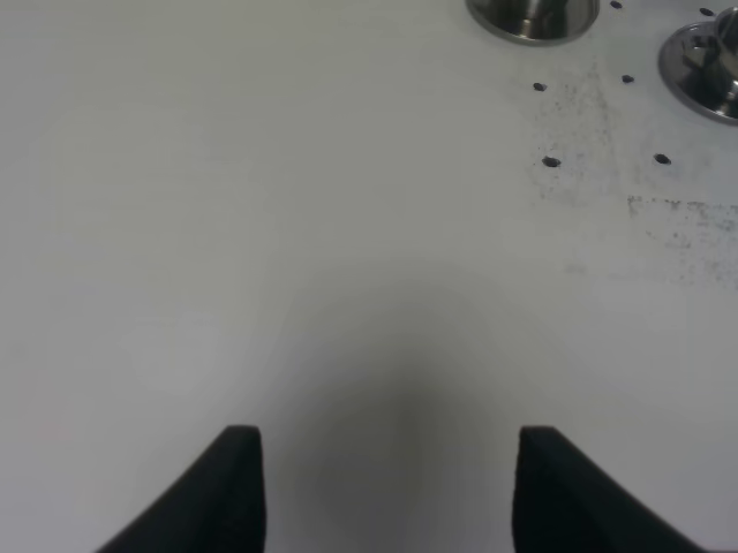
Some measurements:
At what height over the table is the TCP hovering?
17.9 cm.
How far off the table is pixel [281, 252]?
0.0 cm.
